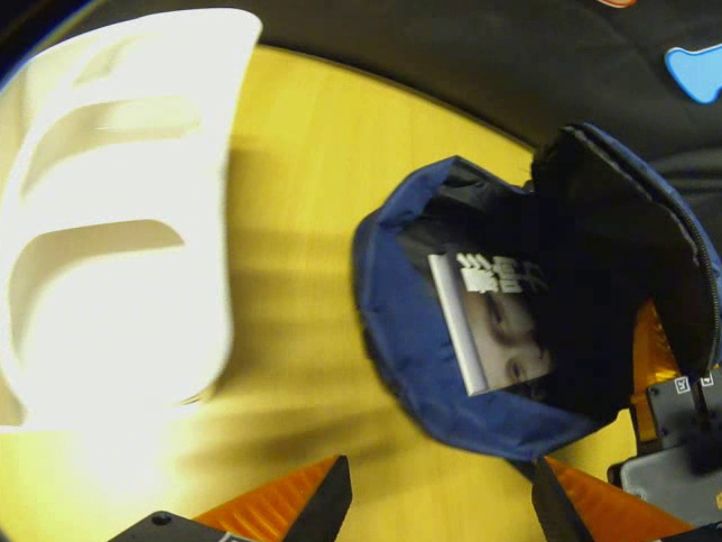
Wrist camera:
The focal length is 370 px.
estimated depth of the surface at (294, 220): 33 centimeters.
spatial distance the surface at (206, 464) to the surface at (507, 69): 55 centimeters.
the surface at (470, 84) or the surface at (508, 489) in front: The surface at (508, 489).
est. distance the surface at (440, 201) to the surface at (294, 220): 15 centimeters.
